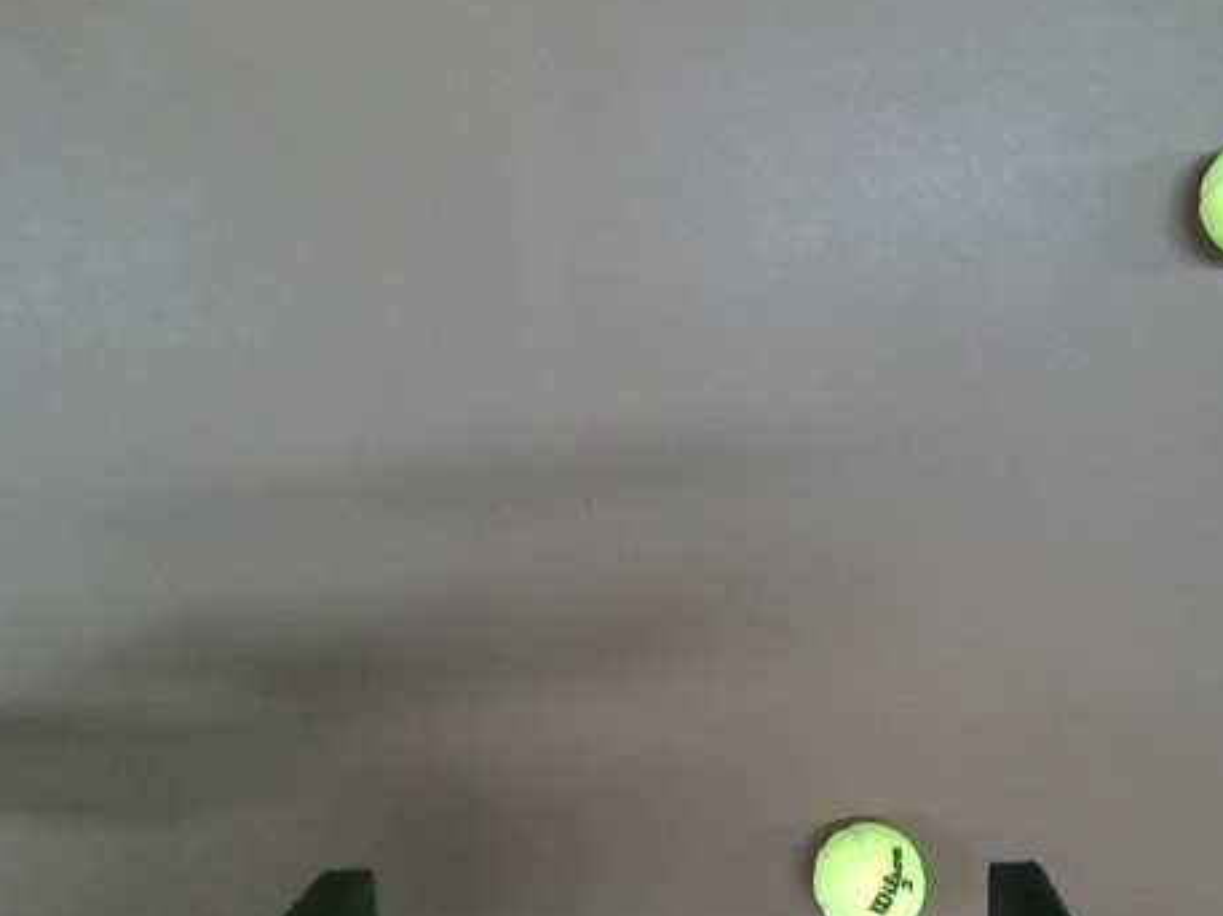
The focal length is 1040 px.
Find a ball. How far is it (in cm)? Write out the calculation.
Pixel: (865, 882)
Opposite edges: (812, 882), (927, 882)
Size in the image = 927 − 812 = 115 px
True size ≈ 6.9 cm
Distance from the camera = focal length × true size ÷ size in the image = 1040 × 6.9 ÷ 115 = 62.4 cm
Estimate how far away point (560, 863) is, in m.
0.674
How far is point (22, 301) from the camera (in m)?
0.610
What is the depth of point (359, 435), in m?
0.622
